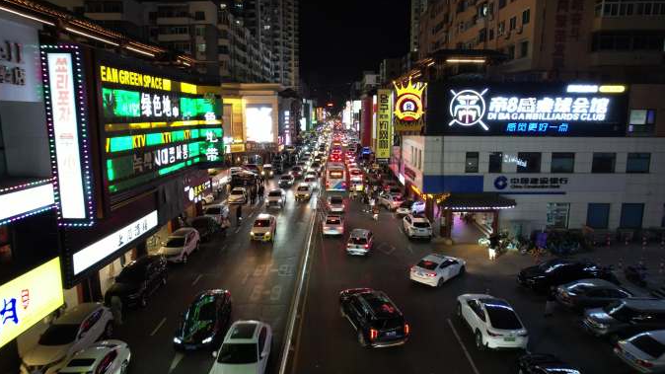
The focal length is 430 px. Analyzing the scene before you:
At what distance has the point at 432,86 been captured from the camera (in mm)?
29938

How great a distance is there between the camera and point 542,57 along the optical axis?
36.0 meters

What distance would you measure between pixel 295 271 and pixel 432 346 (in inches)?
406

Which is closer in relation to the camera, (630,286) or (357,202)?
(630,286)

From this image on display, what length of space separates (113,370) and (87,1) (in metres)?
61.0

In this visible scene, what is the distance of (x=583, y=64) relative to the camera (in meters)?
35.6

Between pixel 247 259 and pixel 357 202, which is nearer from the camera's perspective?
pixel 247 259

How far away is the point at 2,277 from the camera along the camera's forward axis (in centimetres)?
1129

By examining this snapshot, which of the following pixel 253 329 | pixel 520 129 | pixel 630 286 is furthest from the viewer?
pixel 520 129

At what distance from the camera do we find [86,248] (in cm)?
1453

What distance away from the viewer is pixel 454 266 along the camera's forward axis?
2363cm

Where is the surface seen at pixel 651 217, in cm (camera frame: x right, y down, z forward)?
(2384, 229, 3195)

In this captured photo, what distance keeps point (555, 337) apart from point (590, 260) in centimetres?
1234

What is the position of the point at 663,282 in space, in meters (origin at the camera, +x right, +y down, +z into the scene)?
(18.18, 5.26, 23.51)

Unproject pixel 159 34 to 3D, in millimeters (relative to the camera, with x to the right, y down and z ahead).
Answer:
(-26633, -23519, 65576)

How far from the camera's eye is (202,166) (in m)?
25.2

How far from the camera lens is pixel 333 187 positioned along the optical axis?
159 feet

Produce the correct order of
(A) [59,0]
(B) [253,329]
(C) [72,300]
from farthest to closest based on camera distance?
(A) [59,0] > (C) [72,300] > (B) [253,329]

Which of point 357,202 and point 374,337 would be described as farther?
point 357,202

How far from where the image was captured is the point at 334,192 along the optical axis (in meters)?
51.0

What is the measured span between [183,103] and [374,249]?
15609 millimetres

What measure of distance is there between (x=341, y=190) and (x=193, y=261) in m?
25.1

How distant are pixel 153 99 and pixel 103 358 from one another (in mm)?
10753
